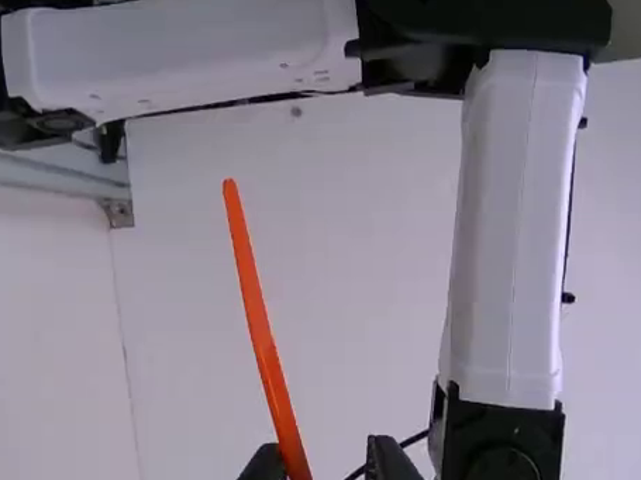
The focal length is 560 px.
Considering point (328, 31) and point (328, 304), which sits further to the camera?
point (328, 304)

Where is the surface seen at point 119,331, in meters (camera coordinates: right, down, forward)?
(-0.296, 0.135, 0.807)

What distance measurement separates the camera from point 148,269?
2.691ft

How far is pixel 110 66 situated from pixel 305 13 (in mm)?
106

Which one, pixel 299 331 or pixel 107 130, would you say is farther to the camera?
pixel 299 331

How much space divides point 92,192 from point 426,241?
0.46 meters

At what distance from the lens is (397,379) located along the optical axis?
795 mm

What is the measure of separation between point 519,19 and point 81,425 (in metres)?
0.66

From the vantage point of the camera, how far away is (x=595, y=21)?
264 mm

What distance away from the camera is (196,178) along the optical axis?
32.31 inches

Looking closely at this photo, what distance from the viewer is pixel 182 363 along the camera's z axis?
0.81 m

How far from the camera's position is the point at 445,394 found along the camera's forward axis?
0.28 meters

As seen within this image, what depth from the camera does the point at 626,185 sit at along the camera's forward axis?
777mm

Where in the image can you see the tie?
(261, 334)

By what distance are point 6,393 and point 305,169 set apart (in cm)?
47.0

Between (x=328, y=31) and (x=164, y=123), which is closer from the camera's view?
(x=328, y=31)

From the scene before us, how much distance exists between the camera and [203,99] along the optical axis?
0.32m

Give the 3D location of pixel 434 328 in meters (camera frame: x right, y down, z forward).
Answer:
(0.165, 0.128, 0.791)
